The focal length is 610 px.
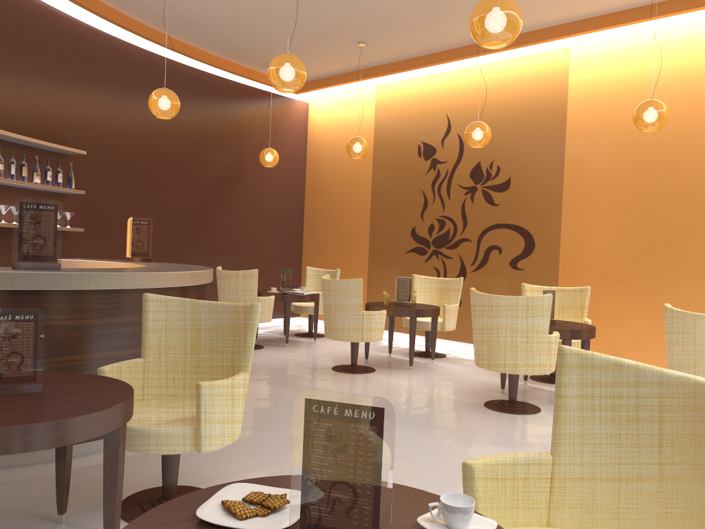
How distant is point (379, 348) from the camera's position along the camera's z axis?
814cm

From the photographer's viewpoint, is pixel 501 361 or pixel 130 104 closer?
pixel 501 361

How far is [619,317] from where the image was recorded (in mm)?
6973

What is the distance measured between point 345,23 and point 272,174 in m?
3.30

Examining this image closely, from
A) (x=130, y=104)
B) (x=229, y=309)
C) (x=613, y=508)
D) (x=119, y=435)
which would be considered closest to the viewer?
(x=613, y=508)

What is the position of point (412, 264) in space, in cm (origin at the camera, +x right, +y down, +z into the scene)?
(88, -1, 899)

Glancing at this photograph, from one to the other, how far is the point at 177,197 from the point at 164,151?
0.65 meters

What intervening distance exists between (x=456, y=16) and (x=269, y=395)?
4.67m

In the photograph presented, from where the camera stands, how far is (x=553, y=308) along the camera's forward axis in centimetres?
588

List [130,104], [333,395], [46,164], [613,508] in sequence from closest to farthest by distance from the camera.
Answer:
[333,395]
[613,508]
[46,164]
[130,104]

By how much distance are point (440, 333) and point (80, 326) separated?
19.2 feet

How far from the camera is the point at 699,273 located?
6.43m

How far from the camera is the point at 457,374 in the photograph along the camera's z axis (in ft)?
21.8

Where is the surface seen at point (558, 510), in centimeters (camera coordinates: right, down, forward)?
(64, 77, 191)

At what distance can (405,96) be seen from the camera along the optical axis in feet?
29.9

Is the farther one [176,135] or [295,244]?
[295,244]

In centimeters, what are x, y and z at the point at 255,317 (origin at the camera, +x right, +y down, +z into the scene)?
(-48, 26, 300)

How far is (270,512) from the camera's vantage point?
1.38 meters

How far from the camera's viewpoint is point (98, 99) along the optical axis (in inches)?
289

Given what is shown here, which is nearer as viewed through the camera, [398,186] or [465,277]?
[465,277]

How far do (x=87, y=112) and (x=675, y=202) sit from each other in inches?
265

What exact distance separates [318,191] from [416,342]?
10.4 ft

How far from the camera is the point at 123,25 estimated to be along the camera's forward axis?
287 inches
